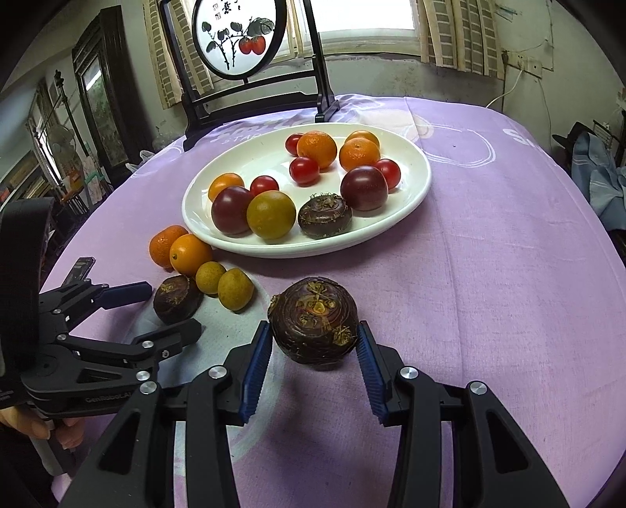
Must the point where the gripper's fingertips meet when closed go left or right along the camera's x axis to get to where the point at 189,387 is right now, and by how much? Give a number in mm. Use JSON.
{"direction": "left", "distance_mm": 43}

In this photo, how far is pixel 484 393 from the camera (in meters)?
0.059

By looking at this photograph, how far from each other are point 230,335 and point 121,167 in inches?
72.15

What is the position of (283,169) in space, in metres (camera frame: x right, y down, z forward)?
(-0.038, -0.121, 0.281)

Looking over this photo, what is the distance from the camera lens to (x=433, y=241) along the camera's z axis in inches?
6.88

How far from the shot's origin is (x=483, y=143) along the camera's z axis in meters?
0.265

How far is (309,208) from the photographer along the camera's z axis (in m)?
0.184

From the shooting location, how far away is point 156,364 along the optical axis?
10.6 centimetres

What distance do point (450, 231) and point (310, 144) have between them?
0.544ft

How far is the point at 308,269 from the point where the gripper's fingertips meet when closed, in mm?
60

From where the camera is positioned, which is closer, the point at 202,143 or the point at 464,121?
the point at 464,121

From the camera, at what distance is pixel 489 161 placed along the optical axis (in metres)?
0.233

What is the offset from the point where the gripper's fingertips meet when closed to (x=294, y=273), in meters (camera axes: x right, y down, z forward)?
(-0.016, -0.031, 0.049)

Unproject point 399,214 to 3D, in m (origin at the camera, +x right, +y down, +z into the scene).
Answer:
(0.057, -0.035, 0.152)

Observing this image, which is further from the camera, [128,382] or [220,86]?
[220,86]

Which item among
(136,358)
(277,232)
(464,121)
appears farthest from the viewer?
(464,121)

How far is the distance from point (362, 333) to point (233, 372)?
0.060 metres

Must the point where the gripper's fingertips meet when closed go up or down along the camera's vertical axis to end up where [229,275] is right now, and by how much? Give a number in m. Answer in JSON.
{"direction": "up", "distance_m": 0.030}

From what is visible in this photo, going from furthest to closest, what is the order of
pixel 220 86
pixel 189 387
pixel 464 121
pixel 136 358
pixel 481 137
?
1. pixel 220 86
2. pixel 464 121
3. pixel 481 137
4. pixel 136 358
5. pixel 189 387

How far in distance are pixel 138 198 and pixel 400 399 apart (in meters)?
0.472

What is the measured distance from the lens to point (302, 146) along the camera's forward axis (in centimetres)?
24.1

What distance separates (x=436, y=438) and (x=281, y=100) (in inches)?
21.97

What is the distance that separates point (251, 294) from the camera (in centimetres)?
16.1

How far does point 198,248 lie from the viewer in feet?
0.574

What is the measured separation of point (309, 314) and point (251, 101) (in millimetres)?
531

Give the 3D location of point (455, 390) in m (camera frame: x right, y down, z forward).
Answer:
(0.053, 0.046, 0.070)

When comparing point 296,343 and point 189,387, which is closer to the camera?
point 189,387
